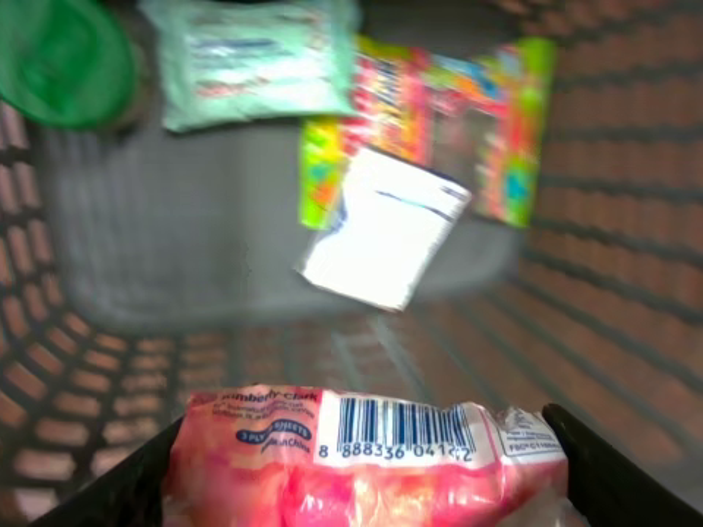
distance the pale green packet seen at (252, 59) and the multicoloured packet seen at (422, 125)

In the real scene, the pale green packet seen at (252, 59) and the multicoloured packet seen at (422, 125) are separated by 12.1 cm, point to point.

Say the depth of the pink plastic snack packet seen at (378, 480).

In camera coordinates, the pink plastic snack packet seen at (378, 480) has a depth of 7.0 cm.

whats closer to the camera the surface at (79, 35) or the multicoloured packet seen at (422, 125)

Of the surface at (79, 35) and the multicoloured packet seen at (422, 125), the camera is closer to the surface at (79, 35).

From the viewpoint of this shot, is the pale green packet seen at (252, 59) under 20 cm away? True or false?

false

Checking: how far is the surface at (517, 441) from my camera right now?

The surface at (517, 441) appears at a camera distance of 7.4 cm.

